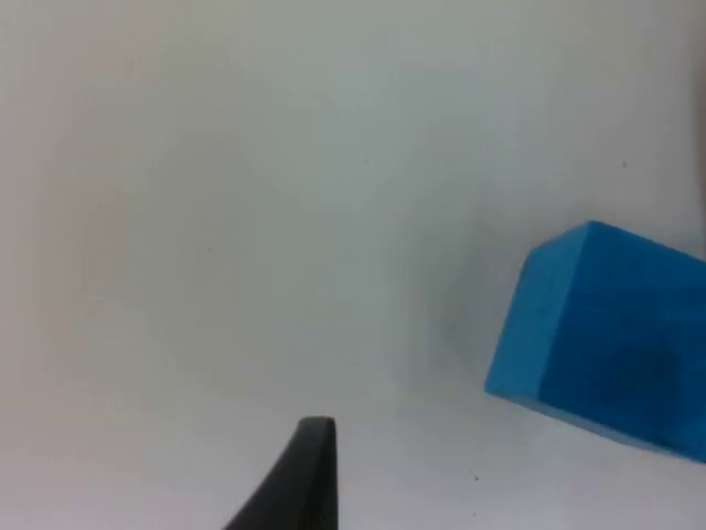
depth of the surface at [603, 188] = 23.1 cm
depth at the surface at [498, 361] = 21.2 cm
camera range to the surface at [62, 487] = 20.5 cm
the surface at [439, 96] z-depth = 23.2 cm
the surface at [55, 464] observed depth = 20.6 cm
camera-to-surface at [209, 127] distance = 22.5 cm
the surface at [204, 272] camera distance = 21.8 cm
